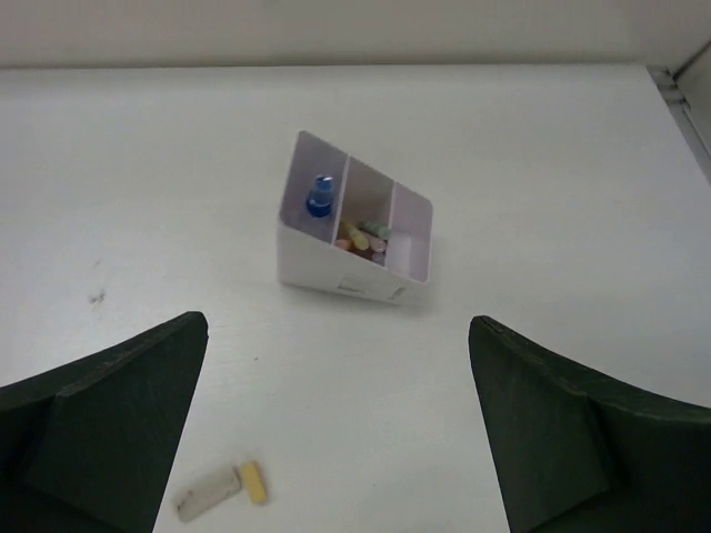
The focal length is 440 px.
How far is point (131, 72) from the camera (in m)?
0.517
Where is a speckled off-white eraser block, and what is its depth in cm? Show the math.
Pixel: (216, 488)
Endpoints: (199, 479), (215, 505)
Apparent span = √((215 - 199)² + (505 - 479)²) = 31 px
Real span ≈ 2.5 cm
Distance from the camera = focal length · real span / apparent span = 440 · 2.5 / 31 = 35.5 cm
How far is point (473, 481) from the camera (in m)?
0.416
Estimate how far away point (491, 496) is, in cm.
41.3
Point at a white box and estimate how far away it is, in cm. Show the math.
Pixel: (369, 194)
Endpoints: (344, 294), (369, 167)
Apparent span = √((369 - 344)² + (294 - 167)²) = 129 px
Real span ≈ 12.8 cm
Distance from the camera = focal length · real span / apparent span = 440 · 12.8 / 129 = 43.7 cm
